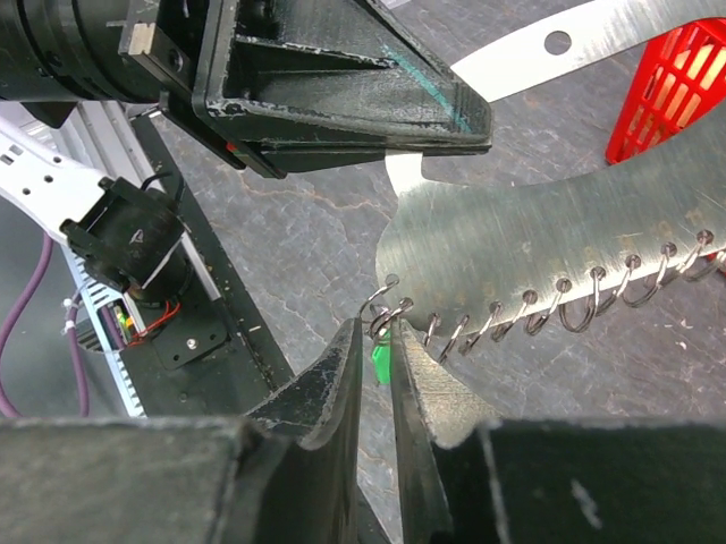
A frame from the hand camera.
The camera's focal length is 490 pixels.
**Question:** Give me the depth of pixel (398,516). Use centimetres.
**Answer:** 43.2

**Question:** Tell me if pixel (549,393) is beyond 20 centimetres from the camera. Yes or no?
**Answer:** Yes

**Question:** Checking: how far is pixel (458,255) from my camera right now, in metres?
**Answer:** 0.155

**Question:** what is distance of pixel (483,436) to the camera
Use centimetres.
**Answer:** 3.4

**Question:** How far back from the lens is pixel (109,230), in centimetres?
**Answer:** 40.6

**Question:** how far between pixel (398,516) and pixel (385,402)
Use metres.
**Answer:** 0.101

